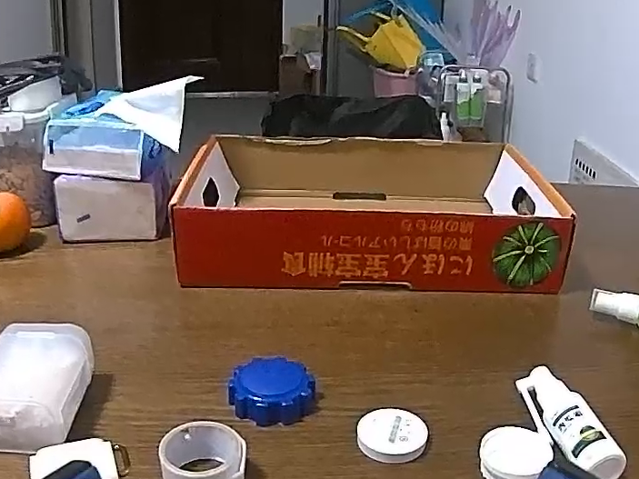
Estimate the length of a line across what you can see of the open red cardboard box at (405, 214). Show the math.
Real size ≈ 32.1 cm
Edge pixels: (169, 210), (575, 218)
Size in the image = √((575 - 169)² + (218 - 210)²) = 406 px
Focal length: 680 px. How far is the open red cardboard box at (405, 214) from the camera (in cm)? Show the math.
Distance from the camera = focal length × real size / size in the image = 680 × 32.1 / 406 = 53.8 cm
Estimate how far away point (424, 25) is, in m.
2.404
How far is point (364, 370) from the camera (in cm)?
45.1
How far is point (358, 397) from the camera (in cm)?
42.3
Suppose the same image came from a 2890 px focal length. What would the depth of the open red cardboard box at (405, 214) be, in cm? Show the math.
Distance from the camera = focal length × real size / size in the image = 2890 × 32.1 / 406 = 228.5 cm
